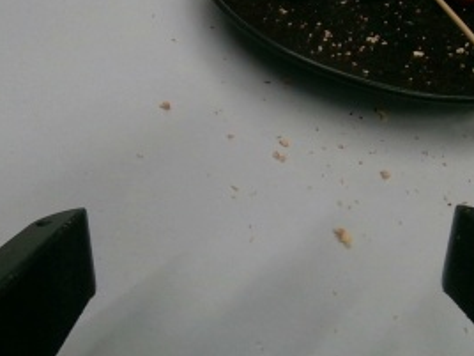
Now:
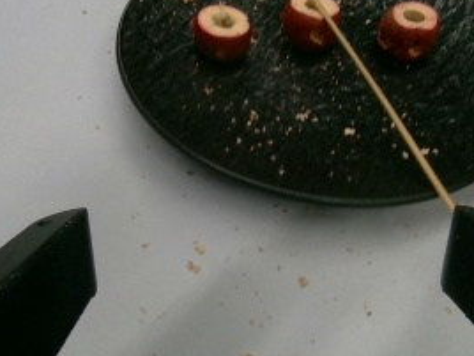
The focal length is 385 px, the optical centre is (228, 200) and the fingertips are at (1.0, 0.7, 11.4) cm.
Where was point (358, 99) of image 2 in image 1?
[422, 31]
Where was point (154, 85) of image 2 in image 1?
out of view
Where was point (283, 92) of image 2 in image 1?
[351, 21]
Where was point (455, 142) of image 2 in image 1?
out of view
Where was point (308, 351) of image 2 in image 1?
[397, 230]
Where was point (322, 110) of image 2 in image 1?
[390, 37]
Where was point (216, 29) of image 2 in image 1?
out of view
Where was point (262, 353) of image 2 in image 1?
[354, 230]
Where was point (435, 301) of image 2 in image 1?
out of view
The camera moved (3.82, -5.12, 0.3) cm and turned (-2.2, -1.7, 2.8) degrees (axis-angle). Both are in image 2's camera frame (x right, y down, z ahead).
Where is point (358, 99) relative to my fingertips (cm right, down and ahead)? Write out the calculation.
Same point in image 1: (422, 31)
Lens distortion: small
Without the rotation = (422, 31) rotated by (2.2, 1.7, -2.8) degrees = (431, 0)
Parallax in y = 0 - 99 = -99 px
Pixels from centre = 0 - 200 = -200 px
Depth = (focal length * move down - pixels from centre * move ahead) / parallax = (385 * (-5.12) - (-200) * 0.3) / (-99) = (-1971.2 - (-60)) / (-99) = -1911.2 / (-99) = 19.3 cm
Right of the camera = (x - centre x) * depth / focal length = (358 - 228) * 19.3 / 385 = 6.5 cm
Down from the camera = (y - centre y) * depth / focal length = (99 - 200) * 19.3 / 385 = -5.1 cm
From the fingertips = (right, down, depth) - fingertips = (6.5, -5.1, 19.3) - (1.0, 0.7, 11.4) = (5.5, -5.8, 7.9) cm
If I closed now, would that point be between the fingertips? no
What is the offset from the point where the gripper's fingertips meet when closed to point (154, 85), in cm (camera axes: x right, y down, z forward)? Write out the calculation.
Same point in image 1: out of view, so can't triangulate
Depth by eye: about 17.7 cm
Right of the camera = (x - centre x) * depth / focal length = (154 - 228) * 17.7 / 385 = -3.4 cm
Down from the camera = (y - centre y) * depth / focal length = (85 - 200) * 17.7 / 385 = -5.3 cm
From the fingertips = (right, down, depth) - fingertips = (-3.4, -5.3, 17.7) - (1.0, 0.7, 11.4) = (-4.4, -6.0, 6.3) cm
If I closed now, would that point be between the fingertips? no
